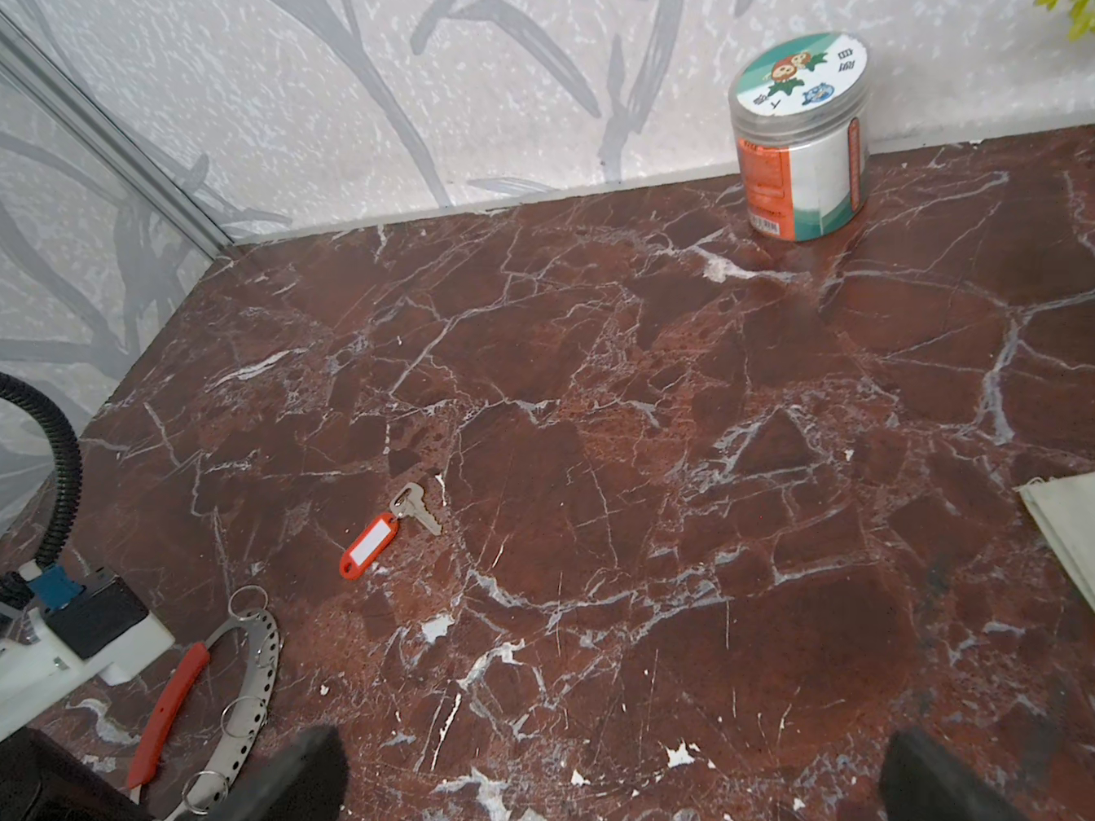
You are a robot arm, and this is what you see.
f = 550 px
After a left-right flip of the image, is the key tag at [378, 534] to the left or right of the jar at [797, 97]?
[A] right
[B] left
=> [A]
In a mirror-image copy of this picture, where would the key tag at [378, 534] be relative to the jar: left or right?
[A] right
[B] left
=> [A]
